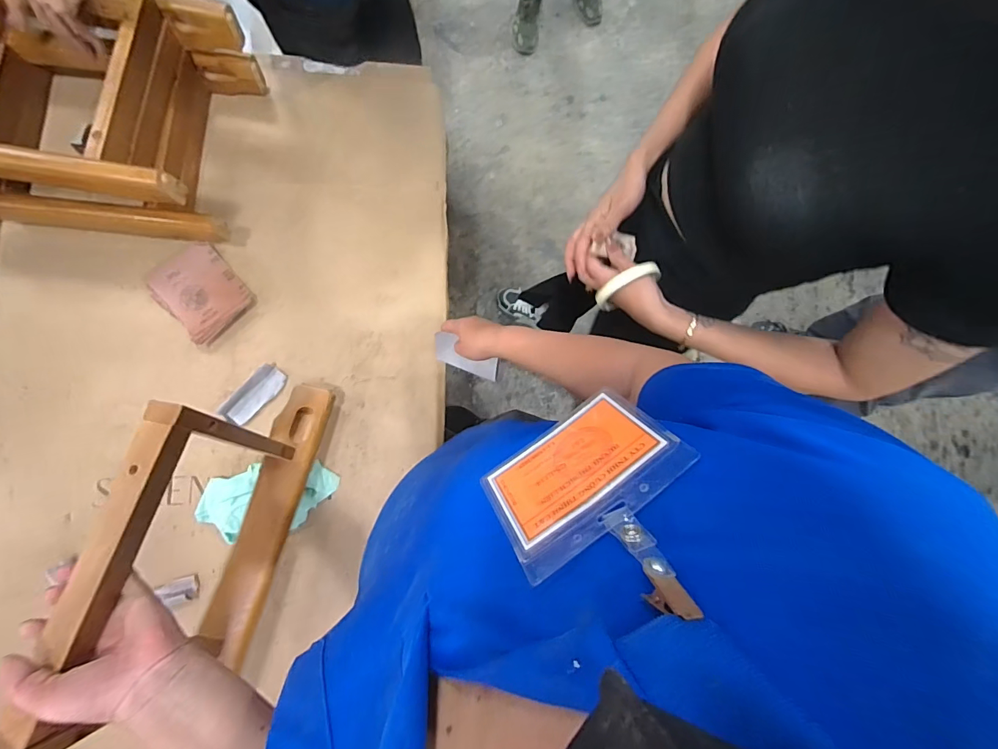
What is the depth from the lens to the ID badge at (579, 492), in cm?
21.7
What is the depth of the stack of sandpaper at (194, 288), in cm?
74.5
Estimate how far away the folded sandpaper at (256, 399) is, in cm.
73.2
